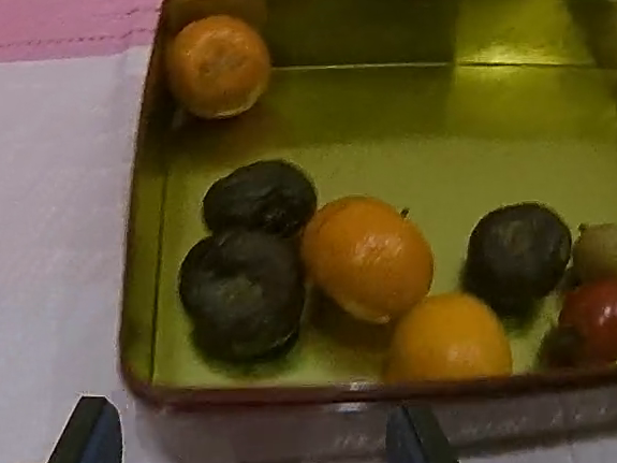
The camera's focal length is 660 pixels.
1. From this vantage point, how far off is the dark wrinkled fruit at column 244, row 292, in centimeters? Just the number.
19.6
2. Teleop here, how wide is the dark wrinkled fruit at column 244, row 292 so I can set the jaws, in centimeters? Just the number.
3.7
